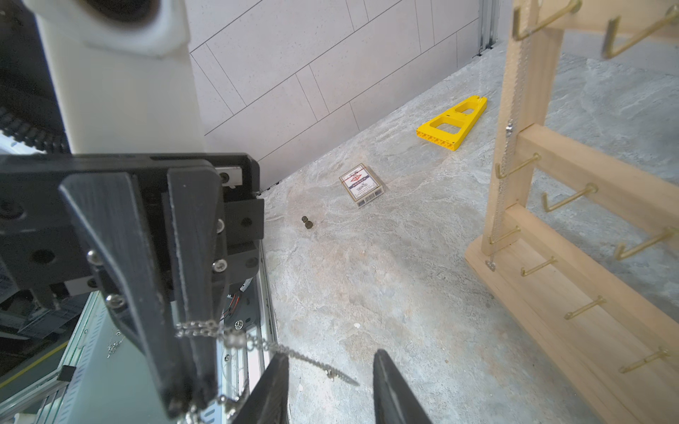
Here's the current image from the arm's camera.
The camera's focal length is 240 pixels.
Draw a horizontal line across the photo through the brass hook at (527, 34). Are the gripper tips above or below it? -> Below.
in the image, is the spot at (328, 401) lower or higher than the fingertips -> Lower.
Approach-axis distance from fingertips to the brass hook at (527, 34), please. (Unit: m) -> 0.087 metres.
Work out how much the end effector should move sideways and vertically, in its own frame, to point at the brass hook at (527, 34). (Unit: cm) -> Right by 9.9 centimetres and up by 11.4 centimetres.
